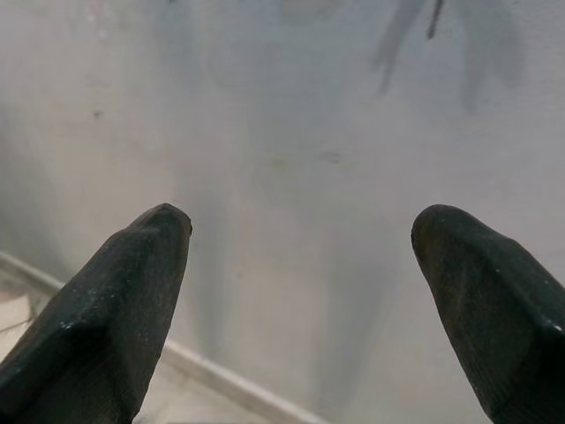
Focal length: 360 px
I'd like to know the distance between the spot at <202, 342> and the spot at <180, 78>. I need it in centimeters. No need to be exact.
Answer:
60
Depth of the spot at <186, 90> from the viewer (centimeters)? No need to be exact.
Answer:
48
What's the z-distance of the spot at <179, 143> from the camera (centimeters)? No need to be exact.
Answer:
54
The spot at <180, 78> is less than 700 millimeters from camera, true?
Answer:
yes
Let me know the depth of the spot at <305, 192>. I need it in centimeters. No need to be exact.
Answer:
47
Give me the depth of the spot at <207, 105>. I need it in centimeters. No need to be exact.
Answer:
48
